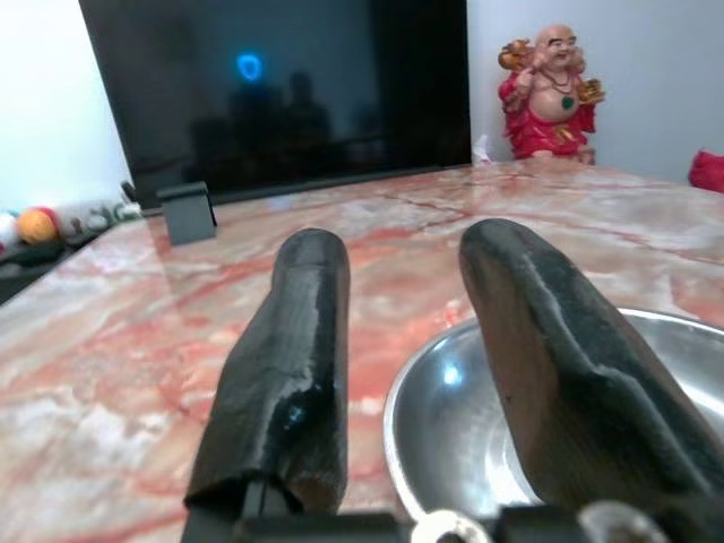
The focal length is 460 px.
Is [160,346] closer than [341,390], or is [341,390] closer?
[341,390]

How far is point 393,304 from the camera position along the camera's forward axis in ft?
1.226

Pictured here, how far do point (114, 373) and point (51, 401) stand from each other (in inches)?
1.59

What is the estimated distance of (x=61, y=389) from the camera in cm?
31.6

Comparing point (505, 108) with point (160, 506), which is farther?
point (505, 108)

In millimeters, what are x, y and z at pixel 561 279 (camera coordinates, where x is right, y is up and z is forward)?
(31, -2, 72)

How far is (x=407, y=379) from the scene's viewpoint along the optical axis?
0.219 metres

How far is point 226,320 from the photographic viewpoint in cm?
38.4

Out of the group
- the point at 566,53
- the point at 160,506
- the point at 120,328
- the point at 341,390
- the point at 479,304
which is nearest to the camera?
the point at 341,390

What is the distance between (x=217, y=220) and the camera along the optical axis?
73.8 cm

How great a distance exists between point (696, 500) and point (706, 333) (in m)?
0.220

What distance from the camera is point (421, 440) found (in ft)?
0.660

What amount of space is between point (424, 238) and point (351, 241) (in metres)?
0.088

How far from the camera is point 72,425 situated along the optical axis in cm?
27.5

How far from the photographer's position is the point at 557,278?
0.072m

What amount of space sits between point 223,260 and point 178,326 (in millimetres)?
161

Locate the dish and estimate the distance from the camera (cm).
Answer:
(451, 419), 21.7 cm

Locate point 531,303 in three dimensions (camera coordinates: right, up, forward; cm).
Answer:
(2.6, -0.5, 6.9)
